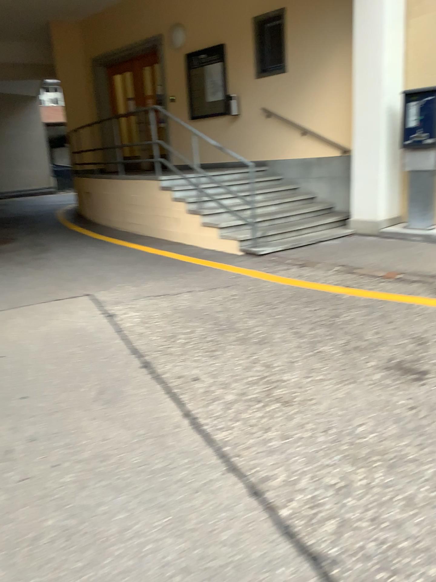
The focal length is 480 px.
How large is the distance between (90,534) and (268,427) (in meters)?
0.97

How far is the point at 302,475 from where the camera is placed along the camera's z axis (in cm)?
207

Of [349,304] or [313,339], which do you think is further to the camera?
[349,304]

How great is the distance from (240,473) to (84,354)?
1.59m

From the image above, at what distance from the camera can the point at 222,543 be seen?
1757 mm

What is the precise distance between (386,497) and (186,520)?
0.80 meters

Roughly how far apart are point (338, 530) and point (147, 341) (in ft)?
6.53

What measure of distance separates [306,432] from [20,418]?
4.98 ft

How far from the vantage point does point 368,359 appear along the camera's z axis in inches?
121

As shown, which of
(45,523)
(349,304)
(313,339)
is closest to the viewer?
(45,523)

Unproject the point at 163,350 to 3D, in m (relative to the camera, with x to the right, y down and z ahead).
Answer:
(-0.37, 0.45, 3.31)

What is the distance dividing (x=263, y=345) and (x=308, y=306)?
0.85 metres

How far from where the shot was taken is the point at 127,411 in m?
2.60

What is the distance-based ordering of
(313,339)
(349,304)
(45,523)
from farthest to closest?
(349,304), (313,339), (45,523)

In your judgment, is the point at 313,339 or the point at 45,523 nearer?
the point at 45,523

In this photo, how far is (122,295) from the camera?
4395 mm

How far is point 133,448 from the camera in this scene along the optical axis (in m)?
2.30

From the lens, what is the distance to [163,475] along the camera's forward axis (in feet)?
6.93

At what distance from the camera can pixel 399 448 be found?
2227 mm

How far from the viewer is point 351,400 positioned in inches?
103

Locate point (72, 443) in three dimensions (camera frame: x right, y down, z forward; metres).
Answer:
(-0.71, 0.78, 2.36)

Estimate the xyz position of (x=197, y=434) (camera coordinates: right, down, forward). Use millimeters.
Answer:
(-97, 742, 2387)
